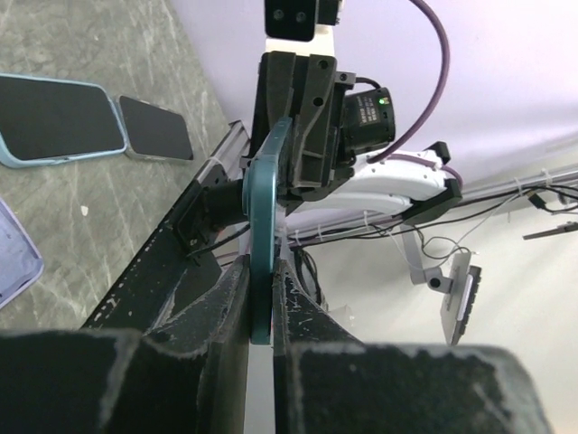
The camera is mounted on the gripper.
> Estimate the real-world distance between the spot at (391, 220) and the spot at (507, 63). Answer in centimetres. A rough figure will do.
Around 36 cm, point to point.
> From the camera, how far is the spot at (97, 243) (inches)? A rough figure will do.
Somewhere near 15 in.
